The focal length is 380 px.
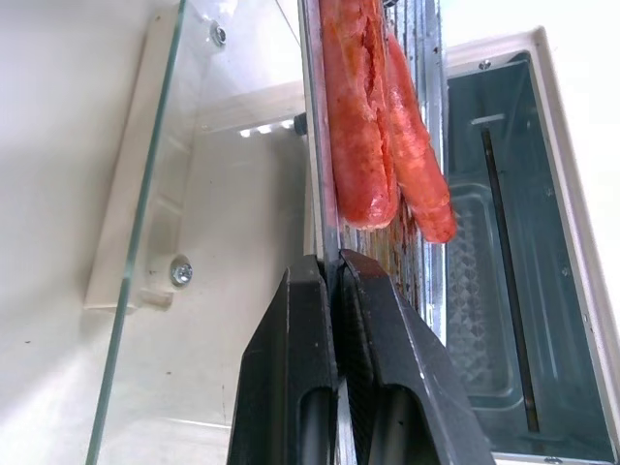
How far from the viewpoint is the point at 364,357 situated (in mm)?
63

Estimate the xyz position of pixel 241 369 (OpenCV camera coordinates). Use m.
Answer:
(-0.010, 0.023, 0.063)

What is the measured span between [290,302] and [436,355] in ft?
0.091

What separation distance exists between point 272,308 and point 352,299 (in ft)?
0.051

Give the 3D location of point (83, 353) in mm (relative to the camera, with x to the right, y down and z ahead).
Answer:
(-83, 45, 142)

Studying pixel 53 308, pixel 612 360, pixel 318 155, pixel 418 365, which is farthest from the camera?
pixel 612 360

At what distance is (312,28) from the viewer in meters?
0.104

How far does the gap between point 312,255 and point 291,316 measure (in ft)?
0.098

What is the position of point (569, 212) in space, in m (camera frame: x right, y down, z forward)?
(0.152, -0.011, 0.218)

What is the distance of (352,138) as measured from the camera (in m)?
0.097

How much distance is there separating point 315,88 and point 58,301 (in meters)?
0.118

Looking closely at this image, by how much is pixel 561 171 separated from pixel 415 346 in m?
0.219

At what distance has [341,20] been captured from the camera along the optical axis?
0.348 feet

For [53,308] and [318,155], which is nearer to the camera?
[318,155]

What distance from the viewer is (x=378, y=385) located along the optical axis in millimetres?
58

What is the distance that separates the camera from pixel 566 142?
22.9 cm

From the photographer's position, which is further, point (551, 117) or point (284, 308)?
point (551, 117)

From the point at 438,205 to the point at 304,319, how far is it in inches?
4.11

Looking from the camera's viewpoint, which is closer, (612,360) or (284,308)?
(284,308)

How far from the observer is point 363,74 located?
10.2 centimetres

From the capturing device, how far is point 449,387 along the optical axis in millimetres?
61

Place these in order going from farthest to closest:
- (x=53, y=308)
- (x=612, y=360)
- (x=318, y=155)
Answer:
(x=612, y=360) → (x=53, y=308) → (x=318, y=155)

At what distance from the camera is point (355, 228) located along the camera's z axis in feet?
0.344
